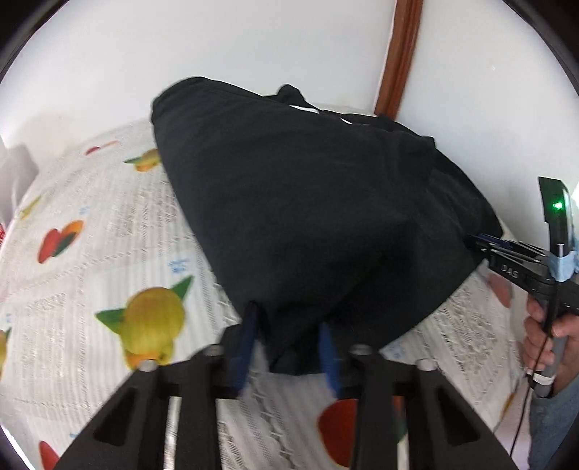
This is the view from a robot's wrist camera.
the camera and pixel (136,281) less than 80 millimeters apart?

No.

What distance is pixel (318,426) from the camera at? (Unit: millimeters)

It's 97 millimeters away.

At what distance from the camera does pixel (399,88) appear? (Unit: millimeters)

It's about 460 millimeters away.

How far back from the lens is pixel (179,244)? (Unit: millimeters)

Depth: 166 millimeters.

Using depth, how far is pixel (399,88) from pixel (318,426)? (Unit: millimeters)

Straight line: 748 millimeters.

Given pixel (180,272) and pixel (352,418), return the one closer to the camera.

Pixel (352,418), I think.

